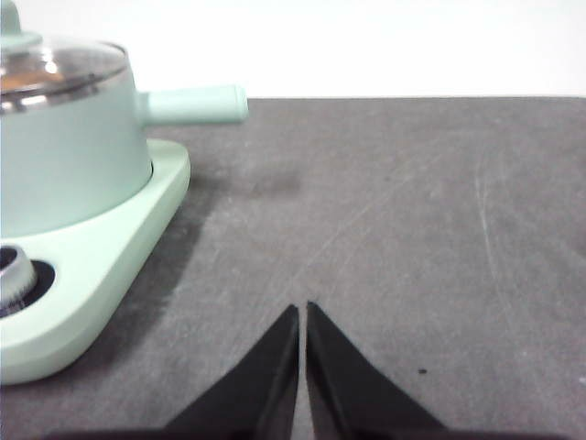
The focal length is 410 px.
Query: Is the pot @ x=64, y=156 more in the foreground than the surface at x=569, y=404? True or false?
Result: false
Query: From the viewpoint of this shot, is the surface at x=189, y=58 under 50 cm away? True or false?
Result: false
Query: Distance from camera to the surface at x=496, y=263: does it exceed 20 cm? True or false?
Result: true
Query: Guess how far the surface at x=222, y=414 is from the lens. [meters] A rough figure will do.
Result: 0.07 m
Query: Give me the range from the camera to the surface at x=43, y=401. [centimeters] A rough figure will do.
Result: 23 cm
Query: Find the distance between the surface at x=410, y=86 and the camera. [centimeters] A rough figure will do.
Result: 68 cm
